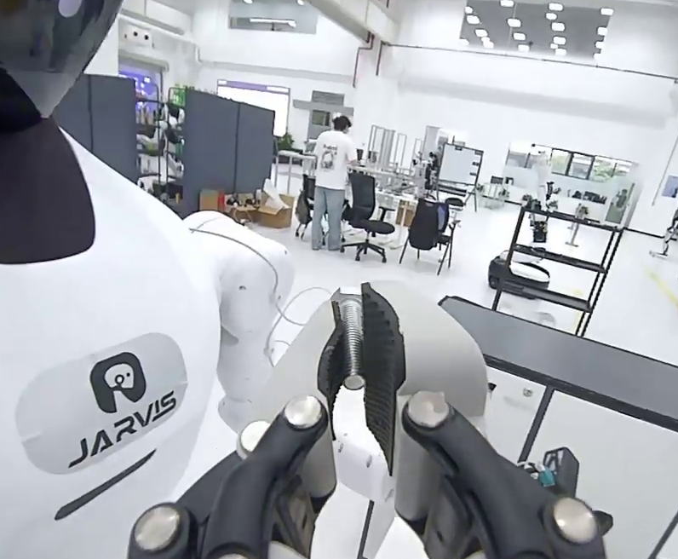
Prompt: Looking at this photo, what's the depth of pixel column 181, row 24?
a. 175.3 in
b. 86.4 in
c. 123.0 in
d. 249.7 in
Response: d

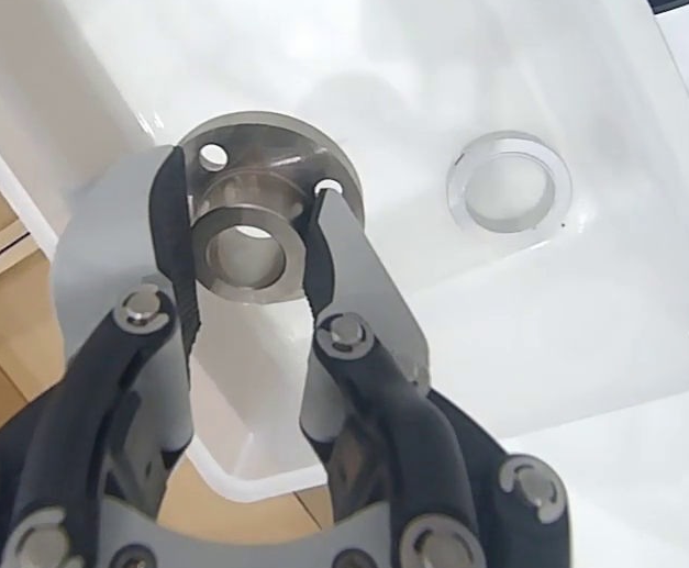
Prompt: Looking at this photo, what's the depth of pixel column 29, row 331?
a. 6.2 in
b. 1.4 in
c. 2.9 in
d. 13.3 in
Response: d

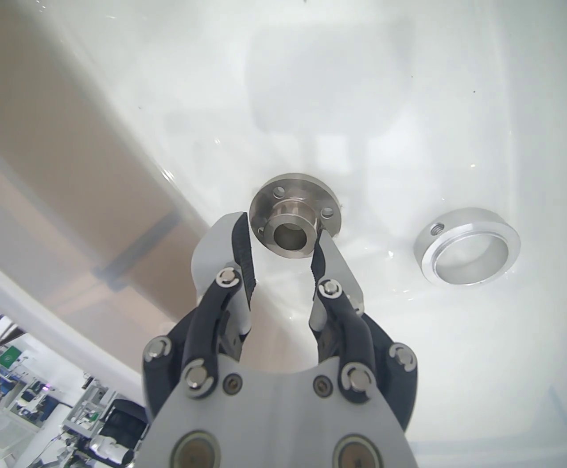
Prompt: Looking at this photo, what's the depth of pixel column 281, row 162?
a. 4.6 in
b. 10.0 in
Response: a

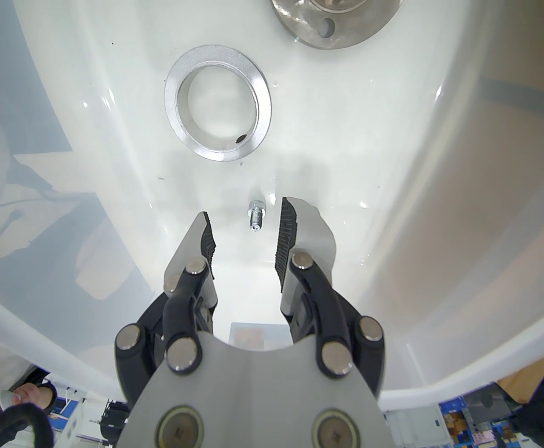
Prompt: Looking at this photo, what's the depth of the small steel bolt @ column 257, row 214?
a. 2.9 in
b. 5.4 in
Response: b

